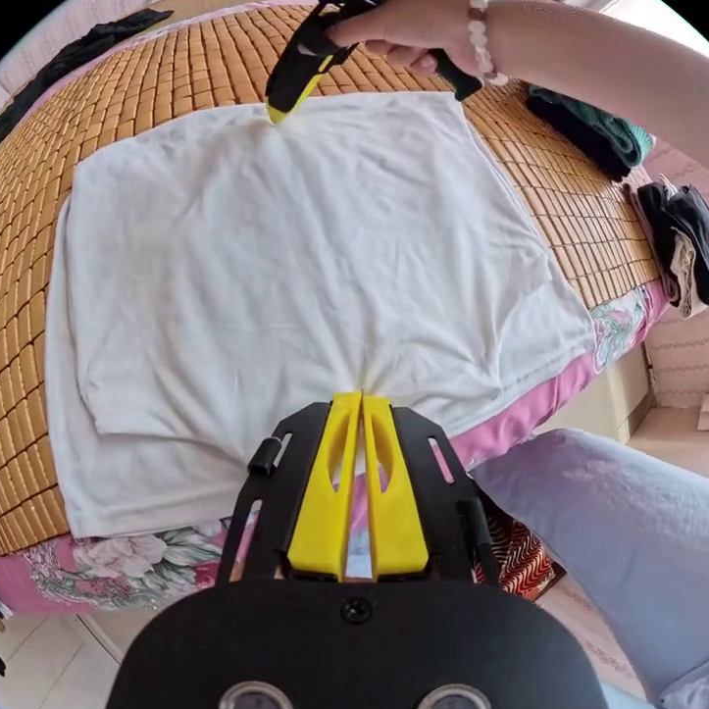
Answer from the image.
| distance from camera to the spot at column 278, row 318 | 19.2 centimeters |
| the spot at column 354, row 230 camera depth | 21.5 centimeters |
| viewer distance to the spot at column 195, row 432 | 16.8 centimeters |
